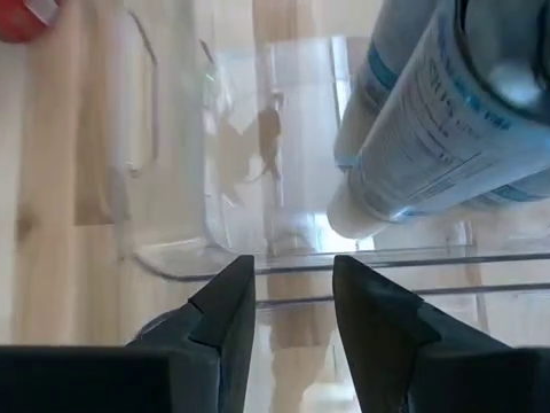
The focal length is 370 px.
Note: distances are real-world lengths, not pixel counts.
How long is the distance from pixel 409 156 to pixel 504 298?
0.487 feet

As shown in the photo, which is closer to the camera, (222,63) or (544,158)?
(544,158)

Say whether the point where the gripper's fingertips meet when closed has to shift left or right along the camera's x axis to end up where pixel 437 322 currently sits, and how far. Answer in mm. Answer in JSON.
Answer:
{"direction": "right", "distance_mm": 24}

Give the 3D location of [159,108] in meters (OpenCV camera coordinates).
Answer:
(-0.082, -0.070, 0.261)

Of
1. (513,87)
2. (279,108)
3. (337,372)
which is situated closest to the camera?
(513,87)

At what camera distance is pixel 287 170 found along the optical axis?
0.249m

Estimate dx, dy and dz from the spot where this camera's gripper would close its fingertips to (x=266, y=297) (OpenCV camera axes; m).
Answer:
(-0.011, 0.039, 0.127)

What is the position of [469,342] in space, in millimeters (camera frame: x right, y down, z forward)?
(32, 22, 62)

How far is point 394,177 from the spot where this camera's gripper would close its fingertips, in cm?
7.5

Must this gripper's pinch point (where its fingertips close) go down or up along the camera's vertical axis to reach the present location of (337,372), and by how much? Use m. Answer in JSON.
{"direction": "down", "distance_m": 0.081}

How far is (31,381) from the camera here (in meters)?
0.034

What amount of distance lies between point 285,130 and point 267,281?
10.1 centimetres

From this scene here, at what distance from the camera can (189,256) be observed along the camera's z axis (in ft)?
0.797

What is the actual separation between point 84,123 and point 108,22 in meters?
0.081

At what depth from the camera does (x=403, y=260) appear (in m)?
0.236

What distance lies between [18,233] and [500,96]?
0.287 m

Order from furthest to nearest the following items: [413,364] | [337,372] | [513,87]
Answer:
[337,372] > [513,87] > [413,364]

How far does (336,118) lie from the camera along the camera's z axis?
0.254 m

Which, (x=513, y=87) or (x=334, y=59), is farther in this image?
(x=334, y=59)

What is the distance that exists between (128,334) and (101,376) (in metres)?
0.227

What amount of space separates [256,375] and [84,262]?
0.136 meters

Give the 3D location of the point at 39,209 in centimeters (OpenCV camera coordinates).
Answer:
(-16.6, 0.2, 25.3)

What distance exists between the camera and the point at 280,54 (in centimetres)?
26.3

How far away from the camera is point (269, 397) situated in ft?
0.743

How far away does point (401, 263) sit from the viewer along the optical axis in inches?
9.29

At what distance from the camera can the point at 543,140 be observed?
88 mm

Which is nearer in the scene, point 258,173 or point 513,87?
point 513,87
